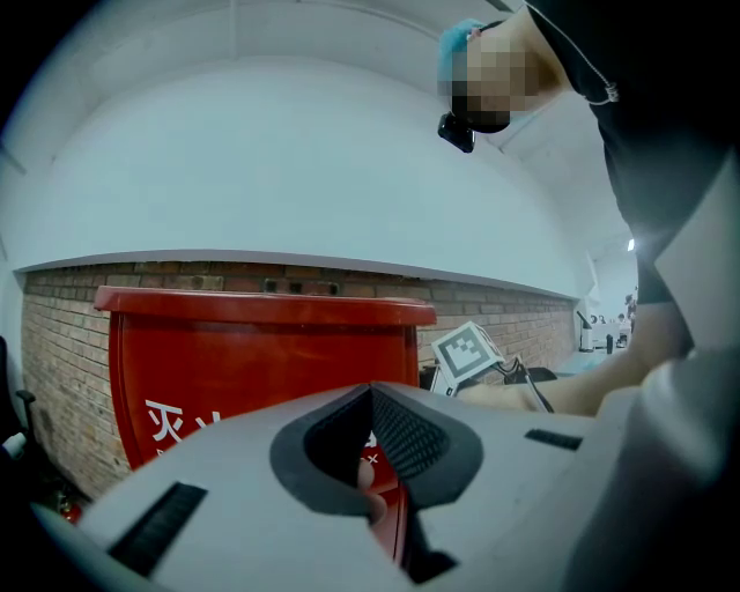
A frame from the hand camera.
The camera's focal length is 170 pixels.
Query: Does the box at (231, 359) sit beyond the 7.8in mark from the camera? Yes or no?
Result: No.
Query: how far away is pixel (407, 236) from the box at (231, 359)
Round it. Tell me briefly.
Result: Around 20in.
Query: which one closer to camera, pixel (334, 323) or pixel (465, 263)? Tell me briefly.
Result: Pixel (334, 323) is in front.
